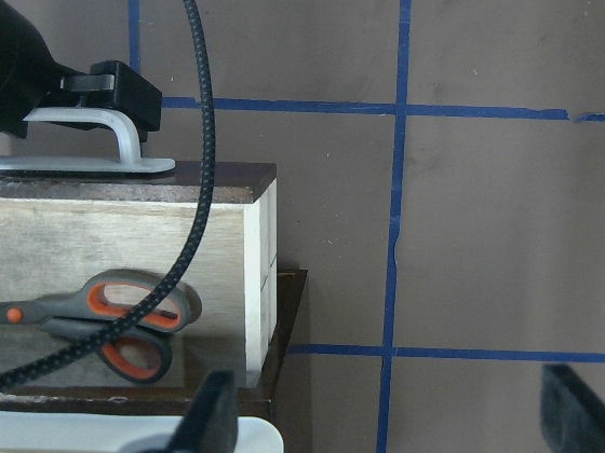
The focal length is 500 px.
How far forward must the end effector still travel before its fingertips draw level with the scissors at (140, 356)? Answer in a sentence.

The forward offset of the scissors at (140, 356) from the gripper's fingertips along the gripper's axis is 171 mm.

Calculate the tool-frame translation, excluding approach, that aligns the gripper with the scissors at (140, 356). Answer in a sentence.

To center the scissors at (140, 356) on the tool axis, the gripper moves 154 mm to the left and 69 mm down.

